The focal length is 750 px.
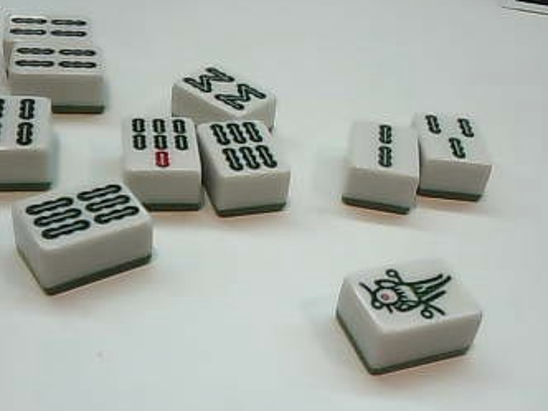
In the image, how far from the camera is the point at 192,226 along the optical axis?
321 millimetres

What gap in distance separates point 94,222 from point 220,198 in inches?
2.41

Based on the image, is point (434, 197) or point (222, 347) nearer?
point (222, 347)

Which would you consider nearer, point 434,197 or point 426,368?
point 426,368

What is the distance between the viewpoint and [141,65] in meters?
0.431

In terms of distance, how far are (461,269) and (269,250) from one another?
8.3 centimetres

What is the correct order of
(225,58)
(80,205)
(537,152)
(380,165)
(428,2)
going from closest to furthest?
1. (80,205)
2. (380,165)
3. (537,152)
4. (225,58)
5. (428,2)

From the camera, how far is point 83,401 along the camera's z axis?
244mm

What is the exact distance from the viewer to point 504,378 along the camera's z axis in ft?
0.899

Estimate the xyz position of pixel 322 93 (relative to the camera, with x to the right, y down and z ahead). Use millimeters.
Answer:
(28, -64, 430)

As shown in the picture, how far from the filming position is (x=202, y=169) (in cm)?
34.0

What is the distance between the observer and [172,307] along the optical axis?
0.283m

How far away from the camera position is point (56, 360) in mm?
257

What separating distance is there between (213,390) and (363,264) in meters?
0.093

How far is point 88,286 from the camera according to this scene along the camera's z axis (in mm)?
286

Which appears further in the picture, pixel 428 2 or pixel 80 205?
pixel 428 2

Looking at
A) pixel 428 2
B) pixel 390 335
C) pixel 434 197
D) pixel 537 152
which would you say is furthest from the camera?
pixel 428 2

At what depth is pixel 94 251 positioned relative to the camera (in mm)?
280

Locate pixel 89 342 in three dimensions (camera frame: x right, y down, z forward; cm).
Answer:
(-6.5, 4.8, 26.5)

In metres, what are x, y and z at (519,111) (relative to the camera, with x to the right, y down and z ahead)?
(0.145, -0.056, 0.443)

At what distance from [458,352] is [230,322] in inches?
3.41

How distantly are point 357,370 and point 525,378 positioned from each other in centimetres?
6.4
